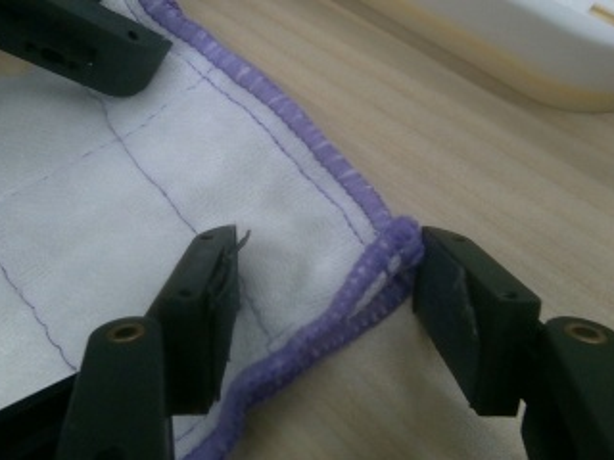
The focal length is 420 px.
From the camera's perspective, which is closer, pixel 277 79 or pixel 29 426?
pixel 29 426

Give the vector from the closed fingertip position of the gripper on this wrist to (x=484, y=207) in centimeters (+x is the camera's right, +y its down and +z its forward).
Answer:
(4.6, -1.3, 0.8)

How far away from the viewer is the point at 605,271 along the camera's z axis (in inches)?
4.47

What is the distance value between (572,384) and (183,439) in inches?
2.72

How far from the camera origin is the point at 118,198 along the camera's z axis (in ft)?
0.334

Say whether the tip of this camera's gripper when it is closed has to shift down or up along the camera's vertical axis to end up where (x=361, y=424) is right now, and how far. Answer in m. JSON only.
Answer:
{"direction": "down", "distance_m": 0.041}

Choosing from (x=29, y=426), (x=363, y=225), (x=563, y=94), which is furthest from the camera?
(x=563, y=94)

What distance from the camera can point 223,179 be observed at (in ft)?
0.333

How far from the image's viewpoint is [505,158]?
0.412 feet

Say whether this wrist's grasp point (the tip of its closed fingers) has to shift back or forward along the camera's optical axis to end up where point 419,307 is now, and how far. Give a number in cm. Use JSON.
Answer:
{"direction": "back", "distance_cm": 1.8}

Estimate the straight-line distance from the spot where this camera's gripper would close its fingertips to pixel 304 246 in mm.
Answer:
19

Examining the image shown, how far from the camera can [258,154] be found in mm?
103

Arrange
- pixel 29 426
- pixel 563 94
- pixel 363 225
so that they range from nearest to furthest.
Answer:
pixel 29 426 → pixel 363 225 → pixel 563 94

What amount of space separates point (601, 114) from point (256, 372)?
0.126 m

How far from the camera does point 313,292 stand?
9.1 centimetres

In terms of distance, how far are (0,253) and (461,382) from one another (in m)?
0.107

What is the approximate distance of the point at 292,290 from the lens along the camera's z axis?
91mm

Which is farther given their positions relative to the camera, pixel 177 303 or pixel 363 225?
pixel 363 225

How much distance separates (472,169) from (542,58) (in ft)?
0.115

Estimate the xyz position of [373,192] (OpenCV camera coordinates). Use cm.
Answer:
(1.5, -0.9, 9.9)

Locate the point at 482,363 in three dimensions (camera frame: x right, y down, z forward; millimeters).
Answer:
(29, 22, 70)

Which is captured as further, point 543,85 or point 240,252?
point 543,85

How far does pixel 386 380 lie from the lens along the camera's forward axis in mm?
106

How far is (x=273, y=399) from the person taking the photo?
104 mm

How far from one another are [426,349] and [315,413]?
0.032m

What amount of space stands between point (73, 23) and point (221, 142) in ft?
0.172

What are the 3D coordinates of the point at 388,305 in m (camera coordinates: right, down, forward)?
(0.020, 0.019, 0.104)
